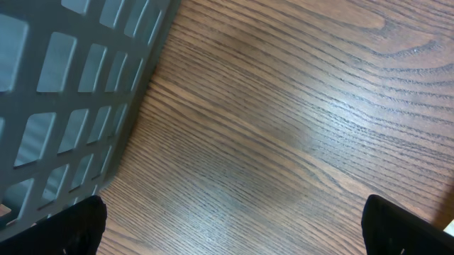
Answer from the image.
Input: Within 40 mm, is the end effector aimed at the grey basket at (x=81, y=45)?
Output: no
Input: how much further forward from the gripper tips to the grey basket
Output: Approximately 58 mm.
